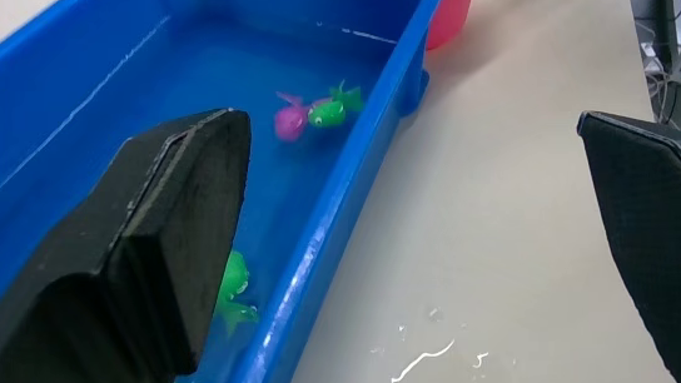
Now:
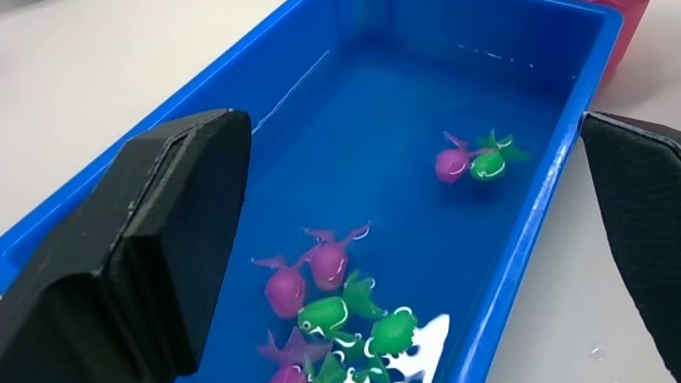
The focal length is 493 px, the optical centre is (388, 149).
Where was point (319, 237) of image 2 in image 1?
hidden
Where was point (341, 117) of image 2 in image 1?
[171, 100]
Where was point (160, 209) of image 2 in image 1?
on the gripper
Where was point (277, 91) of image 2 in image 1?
[92, 77]
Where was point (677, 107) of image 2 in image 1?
[515, 68]
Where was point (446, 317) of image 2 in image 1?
hidden
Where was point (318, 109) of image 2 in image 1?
[146, 94]
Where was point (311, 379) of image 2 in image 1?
out of view
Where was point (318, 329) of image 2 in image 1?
hidden
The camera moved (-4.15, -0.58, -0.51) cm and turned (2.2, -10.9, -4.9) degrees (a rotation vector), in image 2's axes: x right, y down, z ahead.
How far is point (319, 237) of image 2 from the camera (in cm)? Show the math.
In image 1: hidden, so can't triangulate
Depth by eye ≈ 26.5 cm
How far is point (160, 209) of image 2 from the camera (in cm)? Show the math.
In image 1: it moves with the camera, so can't triangulate
Depth by eye ≈ 6.0 cm
